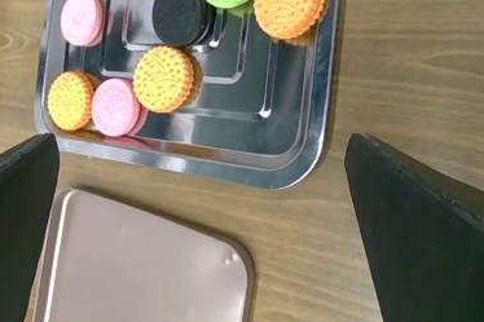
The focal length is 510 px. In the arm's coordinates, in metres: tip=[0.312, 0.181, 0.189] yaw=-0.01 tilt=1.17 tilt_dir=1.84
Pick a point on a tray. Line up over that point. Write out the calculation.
Tray: pixel (253, 131)
Where the gripper would land: (365, 193)
Offset right in the picture ≈ -0.067 m
Offset up in the picture ≈ 0.041 m
Picture right, in the arm's axes = (cos(yaw), sin(yaw)) = (cos(-0.01), sin(-0.01)) = (1.000, -0.010)
Picture up, in the arm's axes = (-sin(yaw), cos(yaw)) = (0.010, 1.000)
Move = offset right × picture right + offset up × picture up = -0.067 × (1.000, -0.010) + 0.041 × (0.010, 1.000) = (-0.067, 0.042) m
New position = tip + move = (0.312, 0.181) + (-0.067, 0.042) = (0.245, 0.223) m
Distance to move = √((-0.067)² + 0.042²) = 0.079 m
Lined up before the move (within 0.02 m)? 0.079 ≥ 0.02, so no
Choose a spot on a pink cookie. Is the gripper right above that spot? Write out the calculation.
Pink cookie: pixel (80, 22)
Where the gripper would land: (365, 193)
Offset right in the picture ≈ -0.212 m
Offset up in the picture ≈ 0.144 m
Picture right, in the arm's axes = (cos(yaw), sin(yaw)) = (cos(-0.01), sin(-0.01)) = (1.000, -0.010)
Picture up, in the arm's axes = (-sin(yaw), cos(yaw)) = (0.010, 1.000)
Move = offset right × picture right + offset up × picture up = -0.212 × (1.000, -0.010) + 0.144 × (0.010, 1.000) = (-0.211, 0.146) m
New position = tip + move = (0.312, 0.181) + (-0.211, 0.146) = (0.101, 0.327) m
Distance to move = √((-0.211)² + 0.146²) = 0.257 m
Lined up (within 0.02 m)? 0.257 ≥ 0.02, so no
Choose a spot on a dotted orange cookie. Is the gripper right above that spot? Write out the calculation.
Dotted orange cookie: pixel (163, 74)
Where the gripper would land: (365, 193)
Offset right in the picture ≈ -0.129 m
Offset up in the picture ≈ 0.087 m
Picture right, in the arm's axes = (cos(yaw), sin(yaw)) = (cos(-0.01), sin(-0.01)) = (1.000, -0.010)
Picture up, in the arm's axes = (-sin(yaw), cos(yaw)) = (0.010, 1.000)
Move = offset right × picture right + offset up × picture up = -0.129 × (1.000, -0.010) + 0.087 × (0.010, 1.000) = (-0.128, 0.088) m
New position = tip + move = (0.312, 0.181) + (-0.128, 0.088) = (0.184, 0.269) m
Distance to move = √((-0.128)² + 0.088²) = 0.155 m
Lined up (within 0.02 m)? 0.155 ≥ 0.02, so no
